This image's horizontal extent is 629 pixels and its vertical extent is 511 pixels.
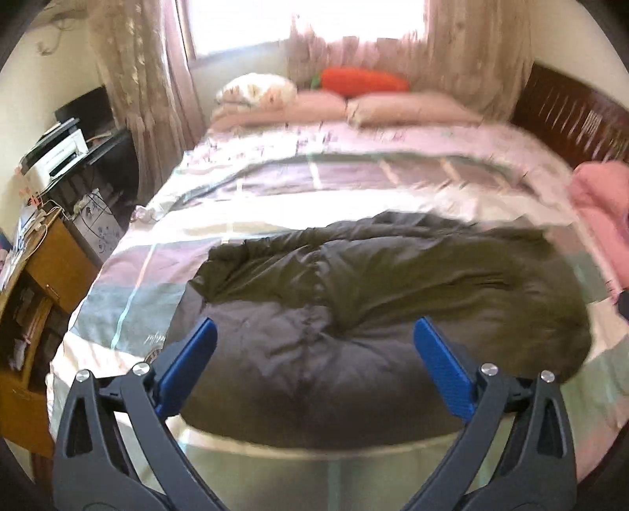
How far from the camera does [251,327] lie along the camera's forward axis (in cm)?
22.1

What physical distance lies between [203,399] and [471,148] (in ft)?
3.46

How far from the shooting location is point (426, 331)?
4.02 inches

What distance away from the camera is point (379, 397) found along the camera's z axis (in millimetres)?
166

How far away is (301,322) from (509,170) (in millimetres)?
872

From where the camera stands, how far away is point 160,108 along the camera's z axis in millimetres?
1035

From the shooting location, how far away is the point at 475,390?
61 millimetres

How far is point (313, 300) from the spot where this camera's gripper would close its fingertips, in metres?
0.11

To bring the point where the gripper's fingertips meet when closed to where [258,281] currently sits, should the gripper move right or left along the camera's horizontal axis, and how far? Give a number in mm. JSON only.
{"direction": "left", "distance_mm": 61}

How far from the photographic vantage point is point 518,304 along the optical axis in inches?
7.63

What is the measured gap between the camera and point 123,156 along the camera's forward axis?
111.7 cm

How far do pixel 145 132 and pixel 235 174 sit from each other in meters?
1.01

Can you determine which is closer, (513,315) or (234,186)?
(513,315)

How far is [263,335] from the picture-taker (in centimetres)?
21.4

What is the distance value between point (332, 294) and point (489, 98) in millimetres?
1659

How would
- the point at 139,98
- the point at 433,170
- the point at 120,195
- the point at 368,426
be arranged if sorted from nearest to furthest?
the point at 368,426, the point at 433,170, the point at 139,98, the point at 120,195

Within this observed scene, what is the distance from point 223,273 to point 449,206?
495 millimetres

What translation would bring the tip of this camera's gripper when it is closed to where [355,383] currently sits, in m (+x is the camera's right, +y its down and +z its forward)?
(0.034, 0.073, 0.042)

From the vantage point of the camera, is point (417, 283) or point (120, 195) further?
point (120, 195)

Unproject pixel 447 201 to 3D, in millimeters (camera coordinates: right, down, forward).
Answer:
(319, -119, 510)

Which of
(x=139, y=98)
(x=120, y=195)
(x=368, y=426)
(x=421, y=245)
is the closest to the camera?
(x=368, y=426)

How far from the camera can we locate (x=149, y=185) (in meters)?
1.28

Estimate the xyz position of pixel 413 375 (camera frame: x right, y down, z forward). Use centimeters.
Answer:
(8.2, 10.3, 16.7)

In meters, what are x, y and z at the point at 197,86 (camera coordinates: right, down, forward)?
(-0.725, -1.023, 1.114)

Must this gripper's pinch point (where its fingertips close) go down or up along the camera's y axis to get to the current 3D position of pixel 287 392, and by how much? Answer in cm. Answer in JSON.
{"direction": "down", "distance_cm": 8.6}

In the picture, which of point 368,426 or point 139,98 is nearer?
point 368,426

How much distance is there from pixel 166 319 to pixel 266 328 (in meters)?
0.25
